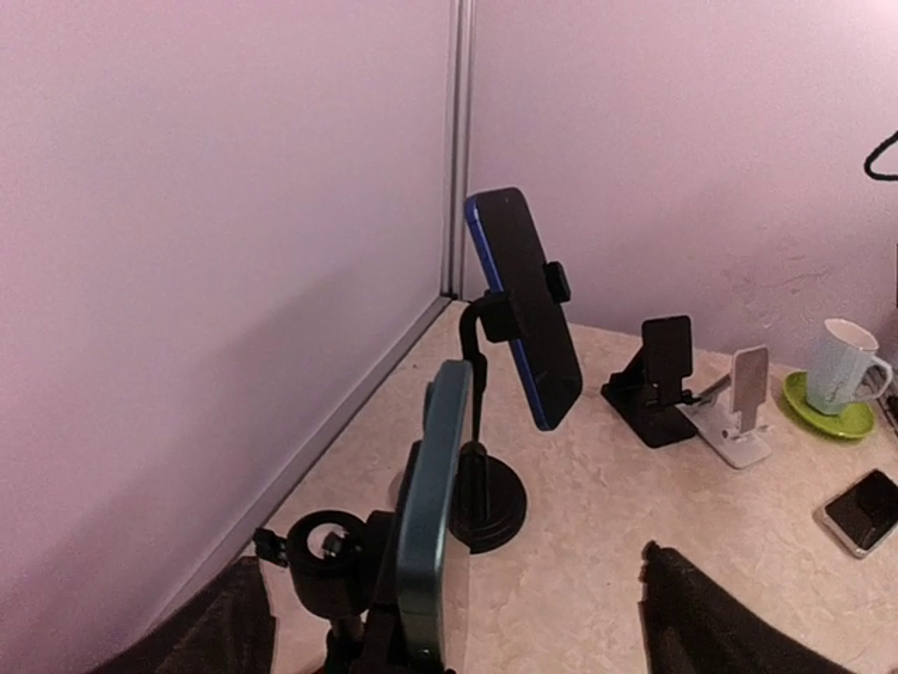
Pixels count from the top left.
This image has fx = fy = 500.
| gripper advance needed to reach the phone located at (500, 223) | 8.6in |
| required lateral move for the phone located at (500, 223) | right |
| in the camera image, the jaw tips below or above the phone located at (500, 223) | below |
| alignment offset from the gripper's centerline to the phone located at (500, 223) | 1.1in to the right / 0.9in up |
